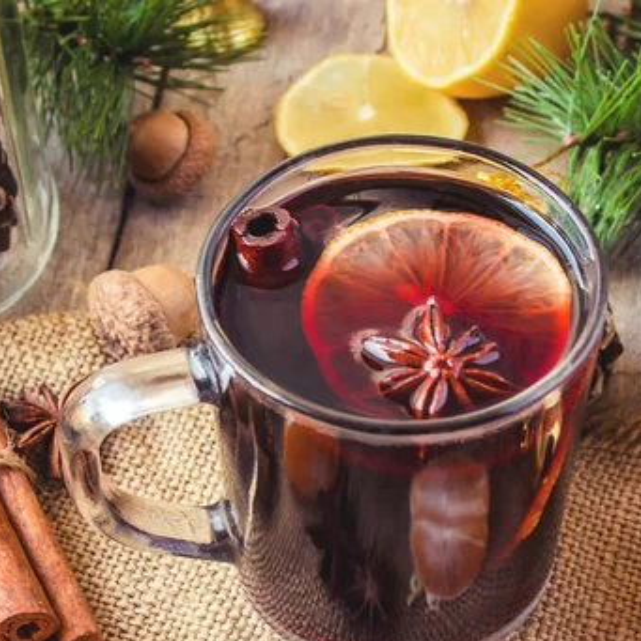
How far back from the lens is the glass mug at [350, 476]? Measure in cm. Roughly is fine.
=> about 42 cm
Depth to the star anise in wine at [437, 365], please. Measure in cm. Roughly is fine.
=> about 42 cm
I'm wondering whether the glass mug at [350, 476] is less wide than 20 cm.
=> yes
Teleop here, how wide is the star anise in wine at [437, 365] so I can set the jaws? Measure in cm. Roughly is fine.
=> about 3 cm
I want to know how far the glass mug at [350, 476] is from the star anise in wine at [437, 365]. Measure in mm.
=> about 27 mm
